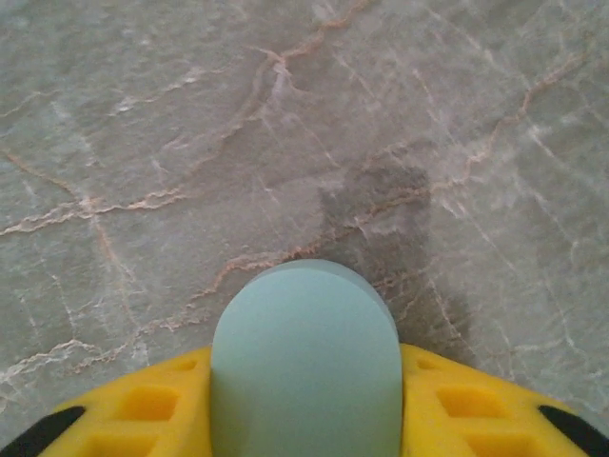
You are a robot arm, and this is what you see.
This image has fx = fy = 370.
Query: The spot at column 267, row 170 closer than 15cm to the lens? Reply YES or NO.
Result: YES
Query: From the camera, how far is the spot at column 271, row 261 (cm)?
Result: 10
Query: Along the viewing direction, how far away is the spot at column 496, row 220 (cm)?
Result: 9
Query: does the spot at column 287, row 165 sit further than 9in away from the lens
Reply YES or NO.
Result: NO
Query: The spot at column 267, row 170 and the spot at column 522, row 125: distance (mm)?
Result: 64
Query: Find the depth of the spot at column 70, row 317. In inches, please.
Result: 4
